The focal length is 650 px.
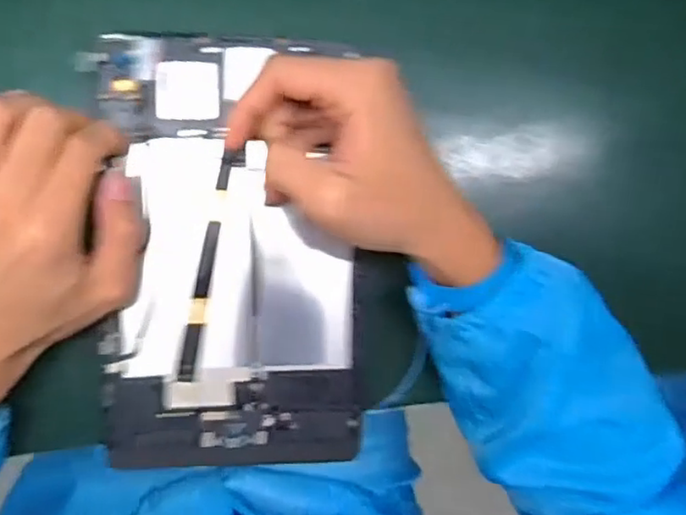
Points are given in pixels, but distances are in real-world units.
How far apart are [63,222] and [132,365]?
10.4 centimetres

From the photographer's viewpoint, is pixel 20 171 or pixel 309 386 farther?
pixel 309 386

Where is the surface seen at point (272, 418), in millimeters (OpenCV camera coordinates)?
(-43, 97, 390)

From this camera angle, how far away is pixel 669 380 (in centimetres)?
69.3

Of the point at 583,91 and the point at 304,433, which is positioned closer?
the point at 304,433

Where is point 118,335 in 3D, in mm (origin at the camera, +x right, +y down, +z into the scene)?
(-130, 45, 375)

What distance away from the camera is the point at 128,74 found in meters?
0.368

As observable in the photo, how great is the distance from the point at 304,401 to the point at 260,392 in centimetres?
2.8

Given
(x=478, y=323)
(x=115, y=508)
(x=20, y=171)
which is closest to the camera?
(x=20, y=171)

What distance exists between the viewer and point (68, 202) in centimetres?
31.3

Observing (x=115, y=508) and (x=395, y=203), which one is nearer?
(x=395, y=203)

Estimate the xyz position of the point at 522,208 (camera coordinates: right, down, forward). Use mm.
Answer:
(273, -74, 987)

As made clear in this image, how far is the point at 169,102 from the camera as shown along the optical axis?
37.5 cm

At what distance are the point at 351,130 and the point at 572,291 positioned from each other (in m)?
0.153

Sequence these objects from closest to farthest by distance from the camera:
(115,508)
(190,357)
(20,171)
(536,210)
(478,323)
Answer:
(20,171) → (478,323) → (190,357) → (115,508) → (536,210)

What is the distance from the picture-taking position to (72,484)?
51.5 centimetres

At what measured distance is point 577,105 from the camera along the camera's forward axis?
1007 millimetres

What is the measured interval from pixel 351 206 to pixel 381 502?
312 mm

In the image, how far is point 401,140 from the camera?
32.8 centimetres

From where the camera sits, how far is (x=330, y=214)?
1.021ft

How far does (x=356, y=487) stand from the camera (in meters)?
0.522

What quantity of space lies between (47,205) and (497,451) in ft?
0.952

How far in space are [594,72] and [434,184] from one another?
784 millimetres
